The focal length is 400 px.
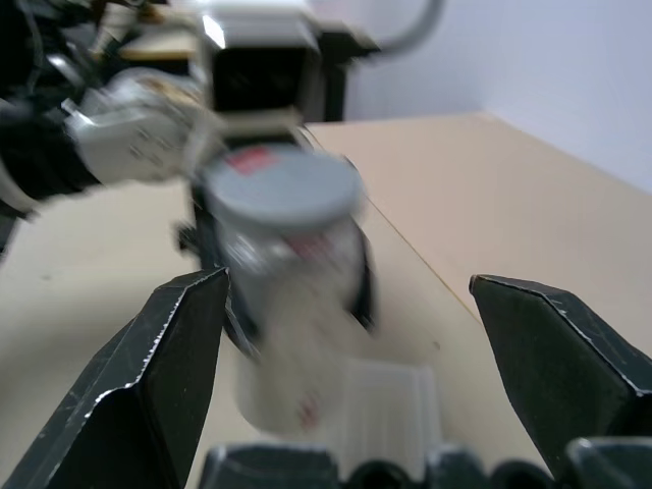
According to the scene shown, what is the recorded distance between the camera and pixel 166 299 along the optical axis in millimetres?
73

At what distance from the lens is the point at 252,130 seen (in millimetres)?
174

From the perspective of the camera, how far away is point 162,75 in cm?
23.0

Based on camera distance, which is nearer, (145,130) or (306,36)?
(306,36)

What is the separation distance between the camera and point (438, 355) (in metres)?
0.31

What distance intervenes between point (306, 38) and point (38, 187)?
0.18 m

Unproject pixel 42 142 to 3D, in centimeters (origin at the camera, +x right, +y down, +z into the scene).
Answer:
(-14.9, -5.4, 21.4)

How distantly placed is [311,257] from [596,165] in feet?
2.25

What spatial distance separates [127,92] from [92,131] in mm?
29

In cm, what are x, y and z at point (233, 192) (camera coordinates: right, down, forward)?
(-2.5, -1.5, 11.8)

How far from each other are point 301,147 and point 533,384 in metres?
0.14

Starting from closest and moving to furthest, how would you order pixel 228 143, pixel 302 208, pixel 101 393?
1. pixel 101 393
2. pixel 302 208
3. pixel 228 143

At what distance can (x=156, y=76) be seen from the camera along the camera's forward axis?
228 mm

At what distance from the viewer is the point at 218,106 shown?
158 millimetres

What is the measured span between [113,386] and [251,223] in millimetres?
61

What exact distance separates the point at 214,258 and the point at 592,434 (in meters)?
0.12

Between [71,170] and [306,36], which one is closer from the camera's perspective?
[306,36]

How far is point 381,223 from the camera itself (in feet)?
1.56

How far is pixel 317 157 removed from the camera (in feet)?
0.46

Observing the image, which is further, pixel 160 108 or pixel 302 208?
pixel 160 108

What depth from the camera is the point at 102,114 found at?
0.712 feet

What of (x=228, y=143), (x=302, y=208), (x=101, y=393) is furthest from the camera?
(x=228, y=143)

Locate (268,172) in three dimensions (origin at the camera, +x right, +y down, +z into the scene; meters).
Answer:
(-0.017, -0.022, 0.128)
